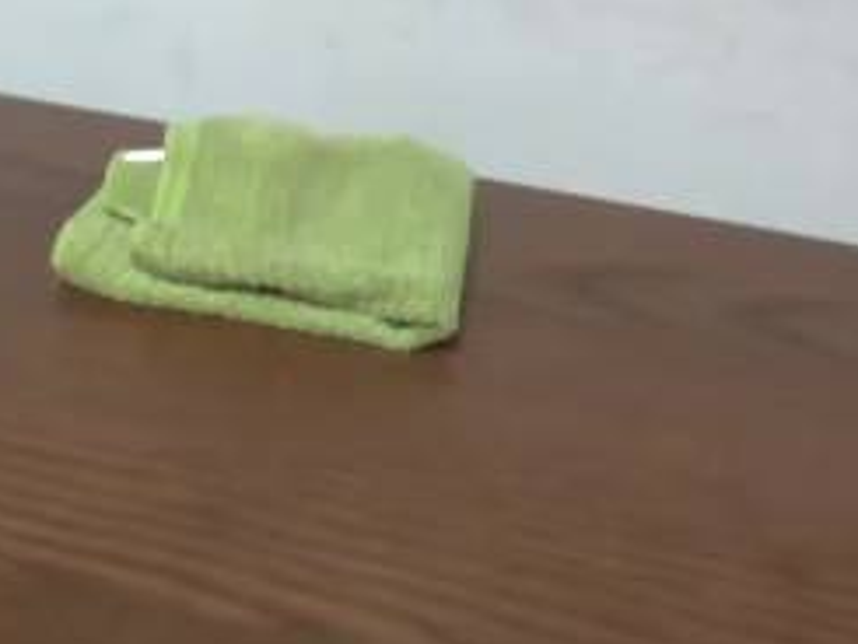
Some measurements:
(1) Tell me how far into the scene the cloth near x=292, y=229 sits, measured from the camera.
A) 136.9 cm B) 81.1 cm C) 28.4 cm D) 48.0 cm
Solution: D) 48.0 cm
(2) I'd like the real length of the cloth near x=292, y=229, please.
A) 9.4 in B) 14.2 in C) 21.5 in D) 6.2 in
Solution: D) 6.2 in
